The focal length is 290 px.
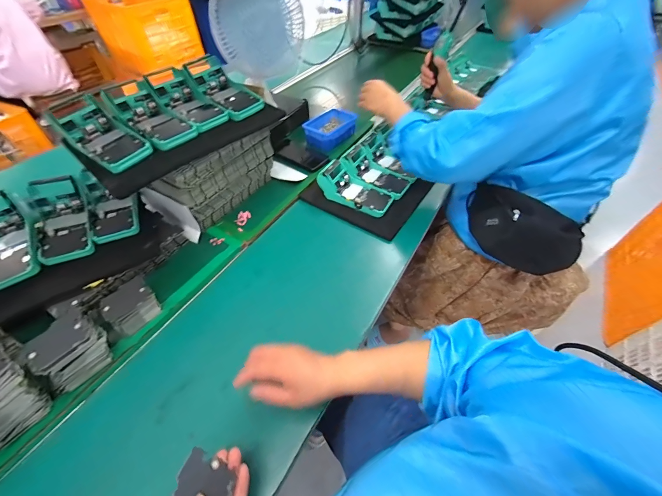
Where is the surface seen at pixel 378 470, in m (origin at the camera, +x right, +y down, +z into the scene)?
(0.044, 0.206, 0.267)

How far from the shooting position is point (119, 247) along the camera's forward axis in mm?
573

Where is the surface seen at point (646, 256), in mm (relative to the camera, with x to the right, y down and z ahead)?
(1313, 35, 1201)

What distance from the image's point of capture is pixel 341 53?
52.30 inches

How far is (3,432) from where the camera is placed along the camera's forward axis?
355 millimetres

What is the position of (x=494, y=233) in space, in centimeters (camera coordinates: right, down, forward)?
(35.9, -3.1, 63.6)

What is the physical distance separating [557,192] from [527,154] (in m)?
0.111

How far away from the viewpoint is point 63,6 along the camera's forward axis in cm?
186.9

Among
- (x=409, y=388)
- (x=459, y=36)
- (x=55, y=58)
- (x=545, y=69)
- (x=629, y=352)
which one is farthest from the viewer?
(x=55, y=58)

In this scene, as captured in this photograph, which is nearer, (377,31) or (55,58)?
(377,31)

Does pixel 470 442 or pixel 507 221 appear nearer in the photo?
pixel 470 442

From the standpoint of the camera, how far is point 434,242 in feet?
2.707

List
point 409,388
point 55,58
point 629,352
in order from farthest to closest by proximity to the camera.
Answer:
point 55,58, point 629,352, point 409,388

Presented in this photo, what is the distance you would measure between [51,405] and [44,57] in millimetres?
2257

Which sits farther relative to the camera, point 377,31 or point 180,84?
point 377,31

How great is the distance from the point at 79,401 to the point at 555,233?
87.1 centimetres

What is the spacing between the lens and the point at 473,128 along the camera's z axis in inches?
20.16

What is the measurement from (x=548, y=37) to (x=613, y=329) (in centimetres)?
123.1

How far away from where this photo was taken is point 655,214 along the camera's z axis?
1137 mm

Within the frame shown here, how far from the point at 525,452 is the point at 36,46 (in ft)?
8.667

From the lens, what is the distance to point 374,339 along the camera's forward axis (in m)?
1.168

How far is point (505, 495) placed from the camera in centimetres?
18.7

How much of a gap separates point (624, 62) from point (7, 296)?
1.027 m
